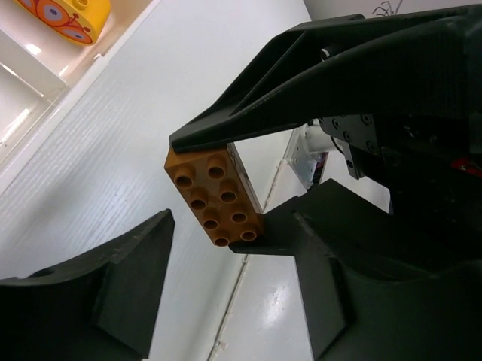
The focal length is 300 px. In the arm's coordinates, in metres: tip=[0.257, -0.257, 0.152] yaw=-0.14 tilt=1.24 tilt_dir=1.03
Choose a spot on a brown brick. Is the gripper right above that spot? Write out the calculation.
Brown brick: pixel (215, 195)
Spot straight below the gripper: (218, 218)
Error right in the picture ≈ -0.009 m
Error up in the picture ≈ 0.011 m
Picture right, in the arm's axes = (cos(yaw), sin(yaw)) = (cos(-0.14), sin(-0.14)) = (0.990, -0.140)
Picture up, in the arm's axes = (-sin(yaw), cos(yaw)) = (0.140, 0.990)
Move = error right × picture right + error up × picture up = -0.009 × (0.990, -0.140) + 0.011 × (0.140, 0.990) = (-0.007, 0.012) m
New position = tip + move = (0.257, -0.257) + (-0.007, 0.012) = (0.250, -0.245) m
Distance to move = √((-0.007)² + 0.012²) = 0.014 m
Lined up (within 0.02 m)? 0.014 < 0.02, so yes
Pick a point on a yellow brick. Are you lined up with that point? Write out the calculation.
Yellow brick: pixel (67, 13)
Spot straight below the gripper: (218, 218)
Error right in the picture ≈ -0.052 m
Error up in the picture ≈ 0.147 m
Picture right, in the arm's axes = (cos(yaw), sin(yaw)) = (cos(-0.14), sin(-0.14)) = (0.990, -0.140)
Picture up, in the arm's axes = (-sin(yaw), cos(yaw)) = (0.140, 0.990)
Move = error right × picture right + error up × picture up = -0.052 × (0.990, -0.140) + 0.147 × (0.140, 0.990) = (-0.031, 0.153) m
New position = tip + move = (0.257, -0.257) + (-0.031, 0.153) = (0.226, -0.104) m
Distance to move = √((-0.031)² + 0.153²) = 0.156 m
Lined up (within 0.02 m)? 0.156 ≥ 0.02, so no
